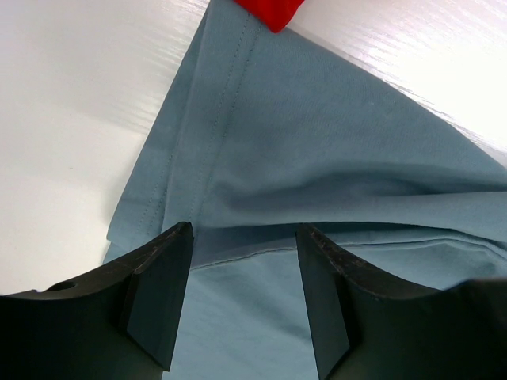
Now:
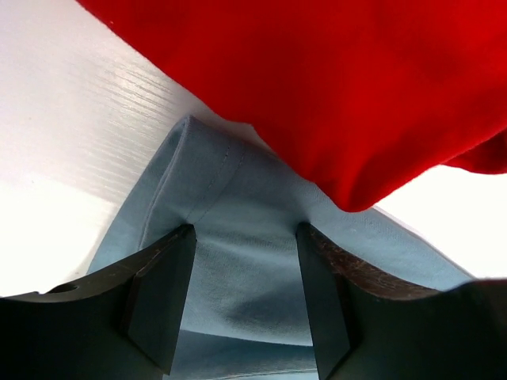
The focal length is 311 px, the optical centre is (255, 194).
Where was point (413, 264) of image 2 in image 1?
[368, 124]
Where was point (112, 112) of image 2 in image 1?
out of view
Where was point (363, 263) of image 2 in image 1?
on the gripper
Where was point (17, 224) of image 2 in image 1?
[18, 111]
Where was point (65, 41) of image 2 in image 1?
out of view
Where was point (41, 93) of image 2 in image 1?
out of view
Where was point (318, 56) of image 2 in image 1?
out of view
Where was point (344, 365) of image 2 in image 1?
on the gripper
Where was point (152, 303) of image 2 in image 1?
on the gripper
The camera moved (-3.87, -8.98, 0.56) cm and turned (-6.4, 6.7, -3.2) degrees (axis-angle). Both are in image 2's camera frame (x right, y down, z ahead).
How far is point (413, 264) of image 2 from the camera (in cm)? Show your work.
Same point in image 1: (368, 124)
Lens distortion: small
With the camera's turn undone = (368, 124) rotated by (6.4, -6.7, 3.2) degrees = (336, 95)
Disparity in y = 95 - 264 = -169 px
Pixels from centre = 95 - 194 = -99 px
Depth = (focal length × move down - pixels from centre × move ahead) / disparity = (311 × (-8.98) - (-99) × 0.56) / (-169) = (-2792.78 - (-55.44)) / (-169) = -2737.34 / (-169) = 16.2 cm
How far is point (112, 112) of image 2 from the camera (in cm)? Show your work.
Same point in image 1: out of view, so can't triangulate
Depth by eye ≈ 11.6 cm
